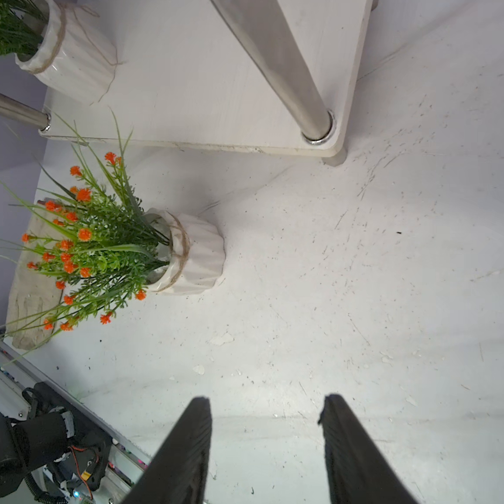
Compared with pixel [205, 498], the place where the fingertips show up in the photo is higher.
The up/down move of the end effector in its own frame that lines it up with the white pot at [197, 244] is 0.052 m down.
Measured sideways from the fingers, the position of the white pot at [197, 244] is 0.074 m to the left.
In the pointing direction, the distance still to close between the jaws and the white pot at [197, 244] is 0.220 m.
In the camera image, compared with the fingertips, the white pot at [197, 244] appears higher.
